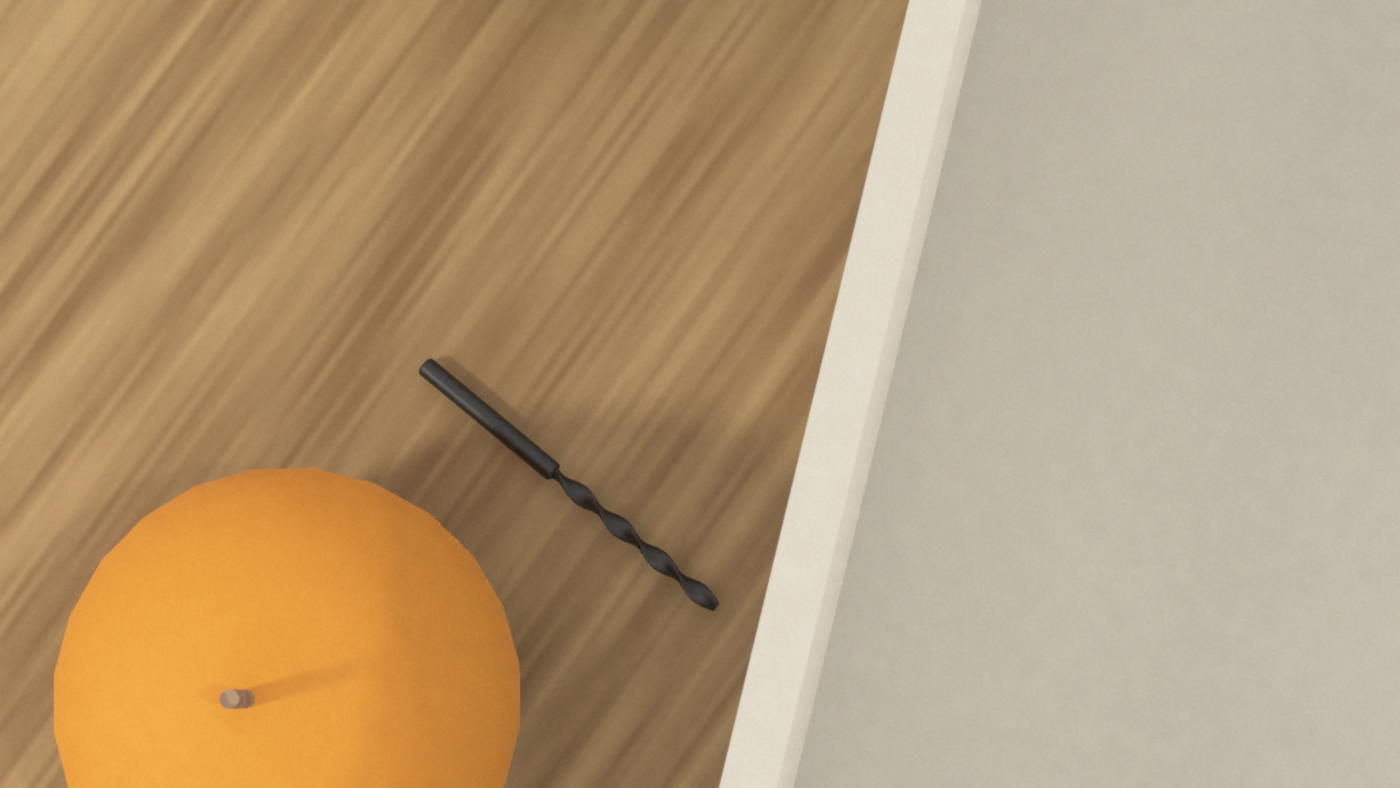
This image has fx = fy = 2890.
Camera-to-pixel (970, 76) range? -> 44.3 centimeters
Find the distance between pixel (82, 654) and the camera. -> 39.3 centimeters
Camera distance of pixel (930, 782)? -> 43.2 centimeters
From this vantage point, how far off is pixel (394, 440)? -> 44.5 centimeters
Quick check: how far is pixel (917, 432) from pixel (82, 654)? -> 12.9 centimeters
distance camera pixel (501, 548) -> 44.2 centimeters
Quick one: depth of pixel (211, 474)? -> 44.6 centimeters
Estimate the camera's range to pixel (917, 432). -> 43.8 centimeters
